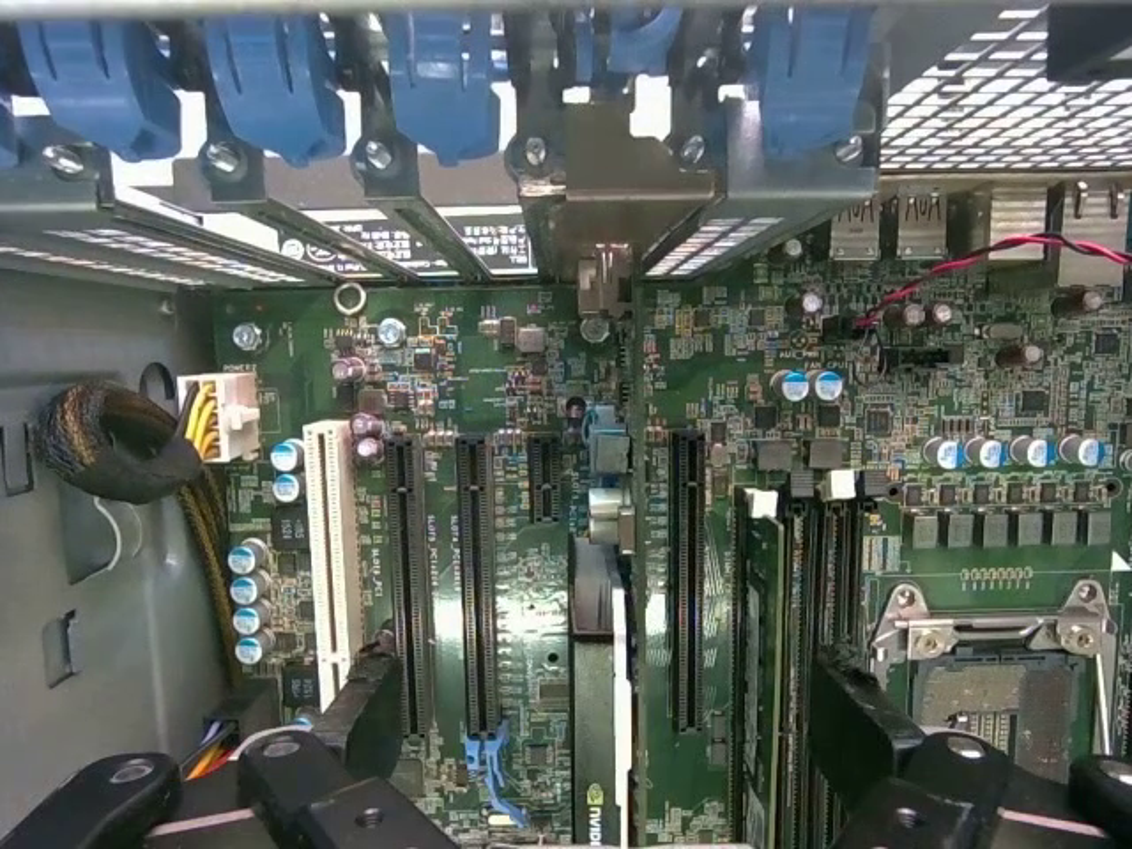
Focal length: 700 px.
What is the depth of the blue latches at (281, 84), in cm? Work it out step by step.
Real size ≈ 1.3 cm
Endpoints: (220, 102), (331, 71)
Apparent size = √((331 − 220)² + (102 − 71)²) = 115 px
Depth = focal length × real size / apparent size = 700 × 1.3 / 115 = 7.9 cm
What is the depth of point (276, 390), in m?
0.200
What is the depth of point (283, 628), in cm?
20.7
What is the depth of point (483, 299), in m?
0.199
